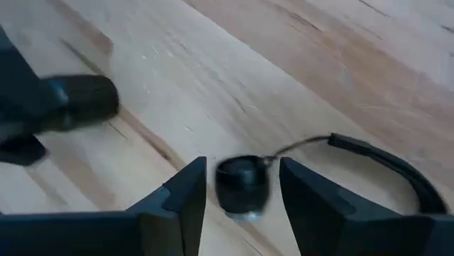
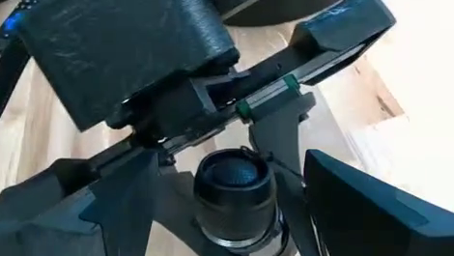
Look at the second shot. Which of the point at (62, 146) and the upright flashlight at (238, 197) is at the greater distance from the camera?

the point at (62, 146)

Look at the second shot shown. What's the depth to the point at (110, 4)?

7.9 centimetres

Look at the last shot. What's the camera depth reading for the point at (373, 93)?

25.5 centimetres

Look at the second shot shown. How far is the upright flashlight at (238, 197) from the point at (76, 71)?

7.1 centimetres

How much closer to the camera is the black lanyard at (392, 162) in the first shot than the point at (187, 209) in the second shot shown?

4.0 centimetres

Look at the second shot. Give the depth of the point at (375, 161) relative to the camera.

22.7 centimetres

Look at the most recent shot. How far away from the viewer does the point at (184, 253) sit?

22.7 centimetres

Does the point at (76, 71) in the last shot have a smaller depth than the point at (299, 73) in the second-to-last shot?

yes

